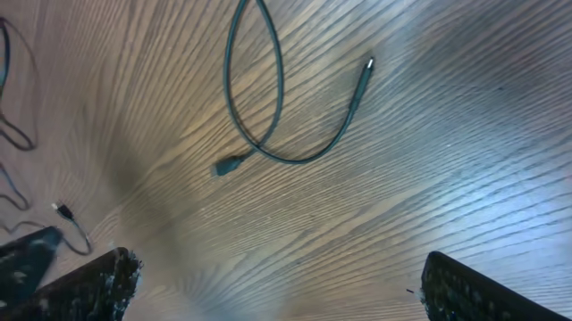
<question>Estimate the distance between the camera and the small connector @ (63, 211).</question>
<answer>576 mm from the camera.</answer>
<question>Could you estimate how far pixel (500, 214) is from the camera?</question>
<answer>Around 218 mm.</answer>
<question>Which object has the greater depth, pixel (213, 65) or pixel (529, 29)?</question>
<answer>Pixel (213, 65).</answer>
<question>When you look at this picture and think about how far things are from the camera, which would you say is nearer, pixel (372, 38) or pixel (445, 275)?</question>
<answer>That's pixel (445, 275).</answer>
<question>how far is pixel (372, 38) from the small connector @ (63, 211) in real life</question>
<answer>About 657 mm.</answer>
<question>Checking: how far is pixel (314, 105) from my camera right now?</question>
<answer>The camera is 242 mm from pixel (314, 105).</answer>
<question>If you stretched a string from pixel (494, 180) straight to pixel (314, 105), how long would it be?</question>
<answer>They're about 146 mm apart.</answer>
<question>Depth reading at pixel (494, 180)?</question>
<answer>The camera is 209 mm from pixel (494, 180).</answer>
